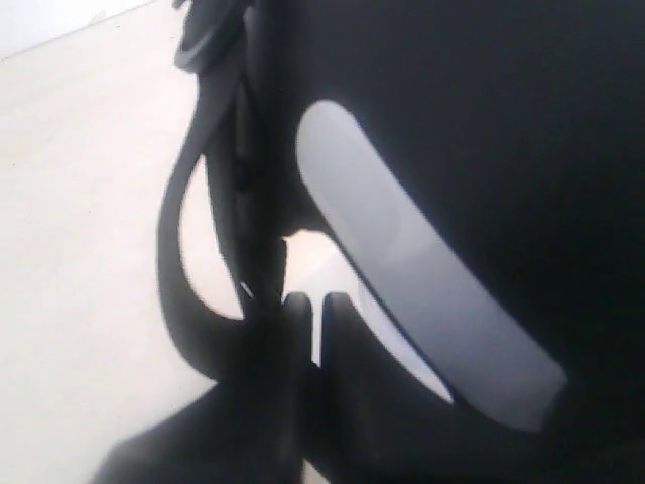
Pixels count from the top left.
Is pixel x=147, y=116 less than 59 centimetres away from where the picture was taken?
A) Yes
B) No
A
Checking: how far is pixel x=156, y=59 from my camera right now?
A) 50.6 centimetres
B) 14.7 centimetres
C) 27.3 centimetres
A
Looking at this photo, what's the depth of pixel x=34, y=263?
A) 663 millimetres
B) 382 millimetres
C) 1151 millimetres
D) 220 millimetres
B
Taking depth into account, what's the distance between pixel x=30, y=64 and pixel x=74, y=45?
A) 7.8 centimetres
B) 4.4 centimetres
B
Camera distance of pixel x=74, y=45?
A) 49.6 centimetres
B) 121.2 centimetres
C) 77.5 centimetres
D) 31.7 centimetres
A
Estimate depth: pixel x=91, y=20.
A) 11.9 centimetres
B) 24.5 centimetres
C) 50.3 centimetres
C
